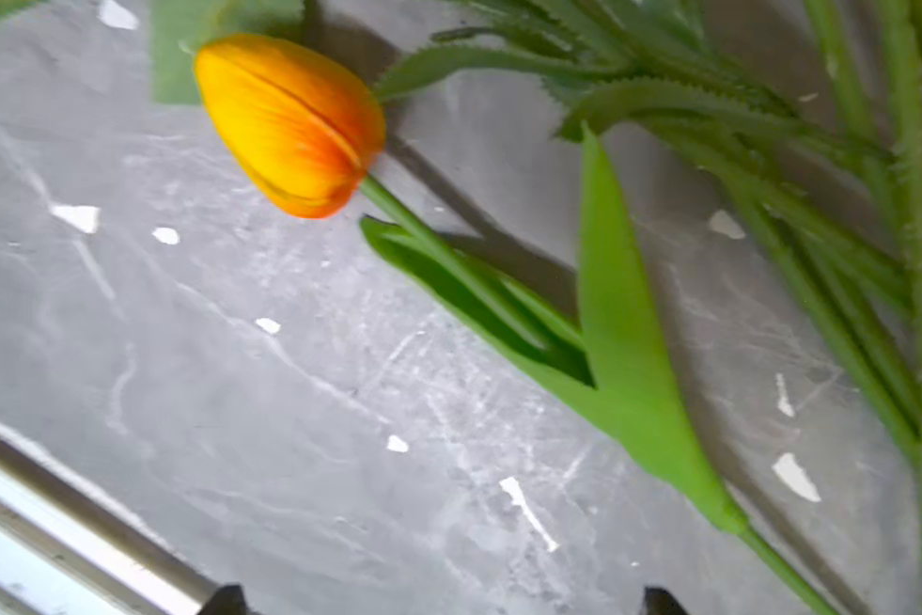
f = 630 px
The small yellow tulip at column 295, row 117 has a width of 4.2 centimetres.
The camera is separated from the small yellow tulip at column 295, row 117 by 13.9 centimetres.
